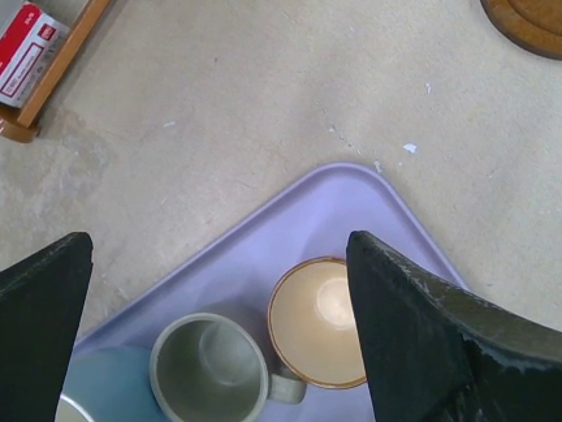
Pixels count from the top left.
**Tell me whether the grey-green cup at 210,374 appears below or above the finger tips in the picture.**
The grey-green cup at 210,374 appears below the finger tips in the picture.

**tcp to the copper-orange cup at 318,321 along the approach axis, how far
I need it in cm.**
About 4.4 centimetres, forward only.

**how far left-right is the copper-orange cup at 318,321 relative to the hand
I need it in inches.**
Close to 1.9 inches right.

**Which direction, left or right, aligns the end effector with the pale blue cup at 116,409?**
left

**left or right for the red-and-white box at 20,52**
Left, no doubt.

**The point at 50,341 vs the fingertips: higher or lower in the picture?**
The point at 50,341 is lower in the picture.

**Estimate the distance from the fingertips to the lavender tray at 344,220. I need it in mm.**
172 millimetres from the fingertips.

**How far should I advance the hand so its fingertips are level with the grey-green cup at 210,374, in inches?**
Approximately 1.2 inches.

